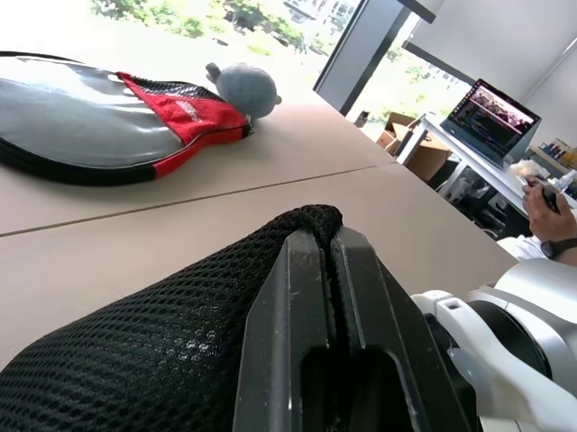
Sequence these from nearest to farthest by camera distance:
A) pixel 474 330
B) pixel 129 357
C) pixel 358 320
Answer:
pixel 358 320 → pixel 129 357 → pixel 474 330

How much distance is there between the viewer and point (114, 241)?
0.798 feet

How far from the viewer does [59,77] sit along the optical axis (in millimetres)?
320

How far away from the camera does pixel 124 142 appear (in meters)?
0.30

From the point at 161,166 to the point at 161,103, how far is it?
0.308ft

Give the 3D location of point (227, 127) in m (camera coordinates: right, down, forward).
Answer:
(-0.068, -0.100, 0.385)

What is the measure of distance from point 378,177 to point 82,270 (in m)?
0.43

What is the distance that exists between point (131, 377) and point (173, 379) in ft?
0.05

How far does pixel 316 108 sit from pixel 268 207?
36.6 cm

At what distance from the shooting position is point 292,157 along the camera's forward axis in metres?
0.46

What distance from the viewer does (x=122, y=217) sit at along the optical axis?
262mm

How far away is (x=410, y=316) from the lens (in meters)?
0.07

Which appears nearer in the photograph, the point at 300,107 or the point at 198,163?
the point at 198,163

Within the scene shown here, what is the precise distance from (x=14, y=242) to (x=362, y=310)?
23.0cm

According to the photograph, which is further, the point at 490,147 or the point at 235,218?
the point at 490,147

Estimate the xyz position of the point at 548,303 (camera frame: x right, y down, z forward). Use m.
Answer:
(0.129, 0.042, 0.179)

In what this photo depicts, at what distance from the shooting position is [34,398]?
0.352 feet

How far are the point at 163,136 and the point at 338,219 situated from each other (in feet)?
0.90

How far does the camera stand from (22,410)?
107 millimetres

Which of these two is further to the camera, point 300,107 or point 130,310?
point 300,107

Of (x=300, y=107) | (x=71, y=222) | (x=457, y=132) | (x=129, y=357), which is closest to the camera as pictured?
(x=129, y=357)

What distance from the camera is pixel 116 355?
100 millimetres

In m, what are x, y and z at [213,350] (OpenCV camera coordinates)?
(-0.019, 0.032, 0.086)
